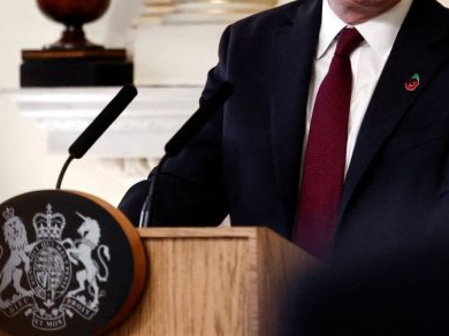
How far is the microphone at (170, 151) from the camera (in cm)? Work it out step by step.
Edges: (226, 82), (137, 224)
Actual size parallel to the image plane ≈ 27.5 cm
Size in pixels = sqrt((226 - 137)^2 + (224 - 82)^2) = 168 px
Focal length ≈ 2780 px
Depth = focal length * actual size / size in pixels = 2780 * 27.5 / 168 = 455.1 cm
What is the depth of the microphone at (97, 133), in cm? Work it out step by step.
Edges: (136, 86), (55, 185)
Actual size parallel to the image plane ≈ 20.2 cm
Size in pixels = sqrt((136 - 55)^2 + (185 - 86)^2) = 128 px
Depth = focal length * actual size / size in pixels = 2780 * 20.2 / 128 = 438.7 cm
